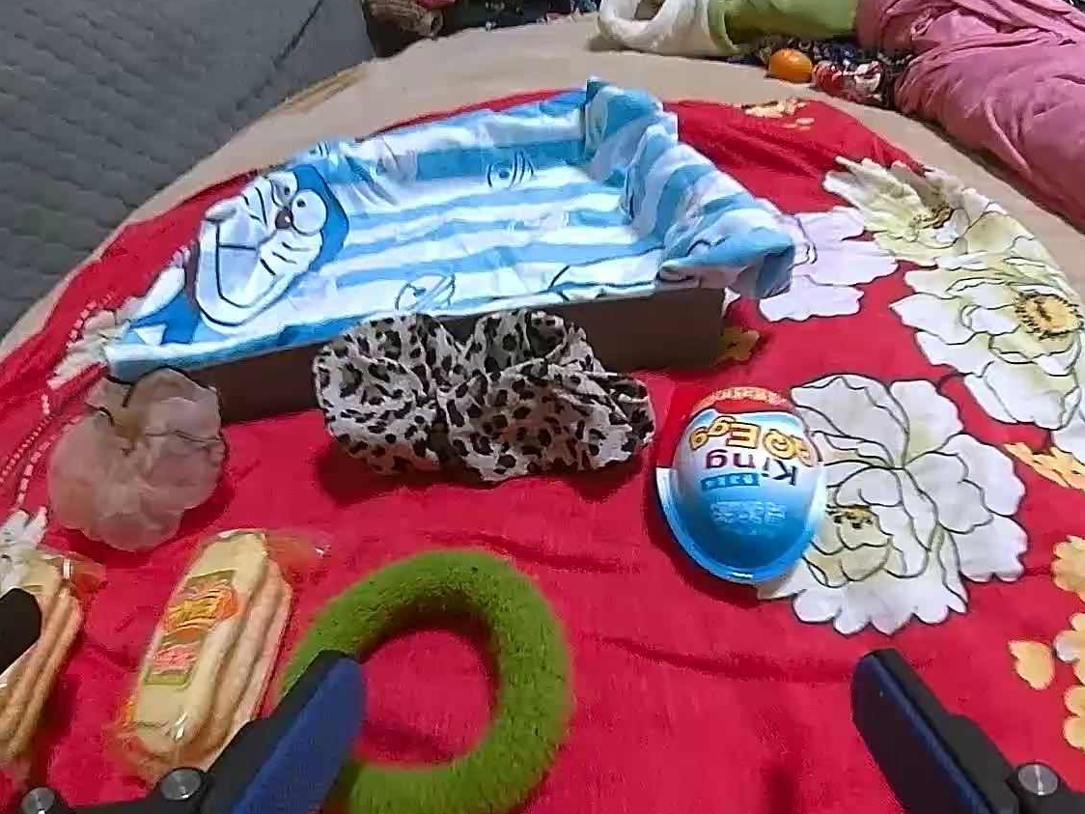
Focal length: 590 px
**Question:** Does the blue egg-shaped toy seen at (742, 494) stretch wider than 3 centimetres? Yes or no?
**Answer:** Yes.

